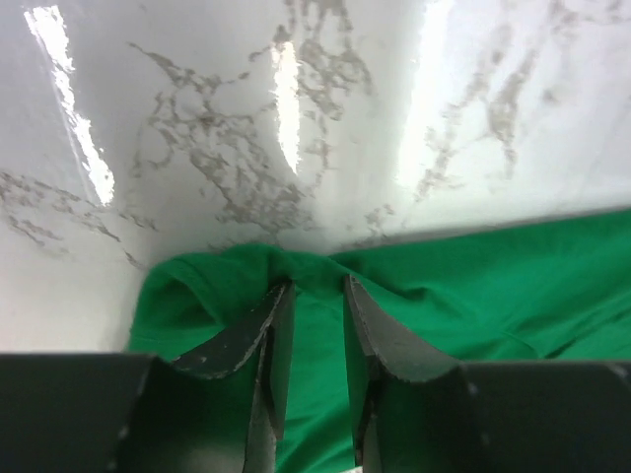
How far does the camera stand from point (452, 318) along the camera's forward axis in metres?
0.20

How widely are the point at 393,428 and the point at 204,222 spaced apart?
96 mm

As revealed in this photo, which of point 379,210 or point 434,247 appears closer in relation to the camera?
point 379,210

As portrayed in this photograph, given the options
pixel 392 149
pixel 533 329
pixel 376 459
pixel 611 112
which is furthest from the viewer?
pixel 533 329

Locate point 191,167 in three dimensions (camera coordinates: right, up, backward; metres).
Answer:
(-0.040, 0.022, -0.118)

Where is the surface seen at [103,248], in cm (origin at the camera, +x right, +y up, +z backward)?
(-7.0, -0.3, -12.4)

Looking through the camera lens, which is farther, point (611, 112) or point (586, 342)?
point (586, 342)

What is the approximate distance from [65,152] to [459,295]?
0.554 ft

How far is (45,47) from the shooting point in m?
0.09

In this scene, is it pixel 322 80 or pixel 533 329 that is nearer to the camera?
pixel 322 80

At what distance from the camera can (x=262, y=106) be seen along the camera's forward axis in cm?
11.4

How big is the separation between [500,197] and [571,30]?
7.0 cm

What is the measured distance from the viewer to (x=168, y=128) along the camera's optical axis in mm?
109

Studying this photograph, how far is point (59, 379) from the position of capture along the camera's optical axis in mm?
32

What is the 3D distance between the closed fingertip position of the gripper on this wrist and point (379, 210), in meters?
0.04

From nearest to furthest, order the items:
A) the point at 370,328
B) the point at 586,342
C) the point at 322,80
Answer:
the point at 370,328
the point at 322,80
the point at 586,342

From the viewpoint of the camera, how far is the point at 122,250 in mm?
126

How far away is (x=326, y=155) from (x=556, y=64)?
0.09 metres

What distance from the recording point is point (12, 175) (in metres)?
0.10

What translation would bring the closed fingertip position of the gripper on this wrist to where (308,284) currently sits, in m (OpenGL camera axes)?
(-0.004, 0.000, -0.007)

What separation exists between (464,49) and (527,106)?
0.04m

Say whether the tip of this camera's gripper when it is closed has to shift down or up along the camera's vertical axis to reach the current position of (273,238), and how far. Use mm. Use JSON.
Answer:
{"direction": "up", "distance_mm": 18}

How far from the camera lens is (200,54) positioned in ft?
0.33

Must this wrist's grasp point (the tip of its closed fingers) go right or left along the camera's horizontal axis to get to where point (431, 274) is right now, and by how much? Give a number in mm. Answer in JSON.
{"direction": "right", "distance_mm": 52}

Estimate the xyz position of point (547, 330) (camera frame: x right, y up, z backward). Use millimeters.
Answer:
(142, -58, -240)

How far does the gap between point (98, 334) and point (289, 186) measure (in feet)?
0.30

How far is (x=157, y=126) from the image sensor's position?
10.7 cm
